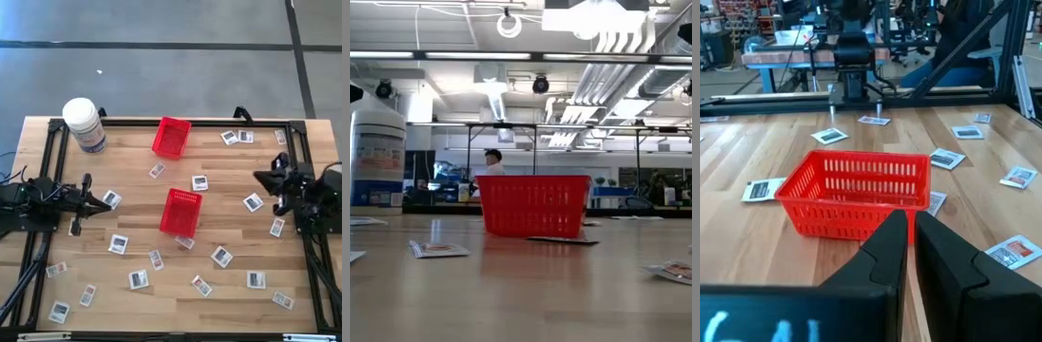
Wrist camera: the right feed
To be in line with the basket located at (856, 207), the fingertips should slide 4.1 cm to the left.
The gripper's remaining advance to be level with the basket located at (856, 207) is 17.6 cm.
